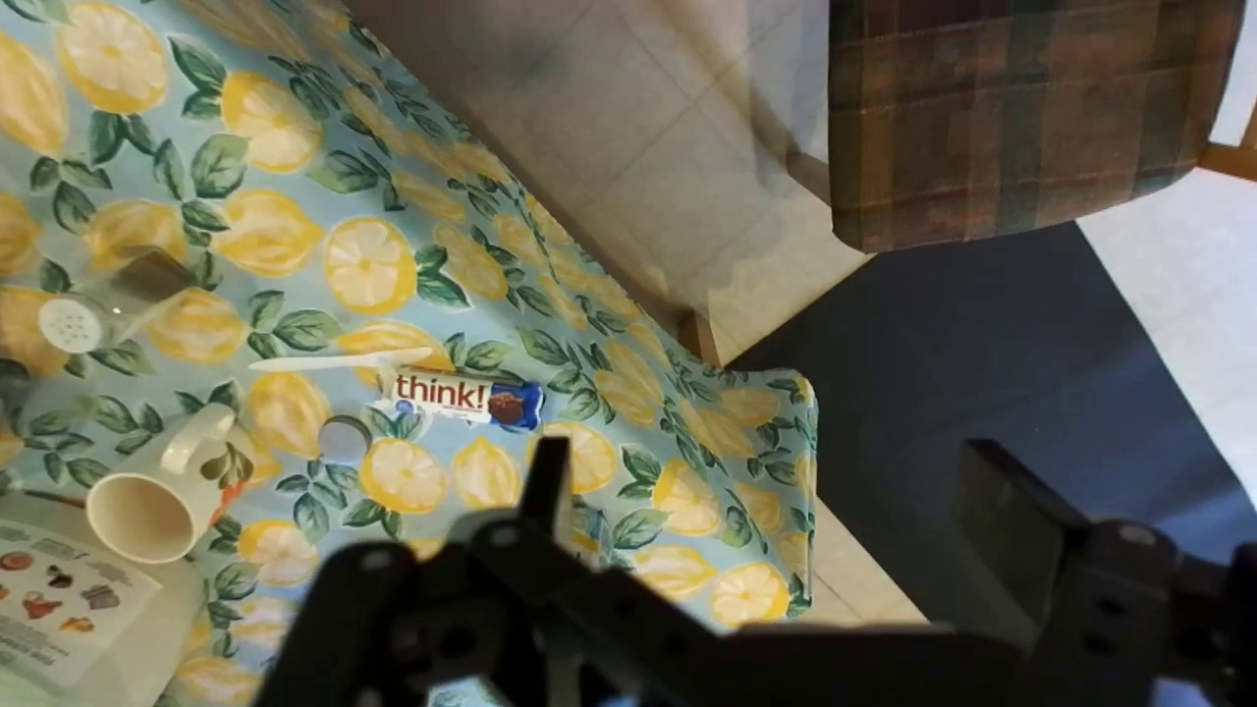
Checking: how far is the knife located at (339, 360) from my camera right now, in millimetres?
about 601 mm
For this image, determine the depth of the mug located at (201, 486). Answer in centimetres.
about 54.9 cm
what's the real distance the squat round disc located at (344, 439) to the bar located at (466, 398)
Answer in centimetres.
about 12.9 cm
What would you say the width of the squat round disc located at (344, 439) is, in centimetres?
about 4.1 cm
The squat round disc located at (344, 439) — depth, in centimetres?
about 63.1 cm
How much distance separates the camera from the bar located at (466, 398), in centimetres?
about 59.2 cm
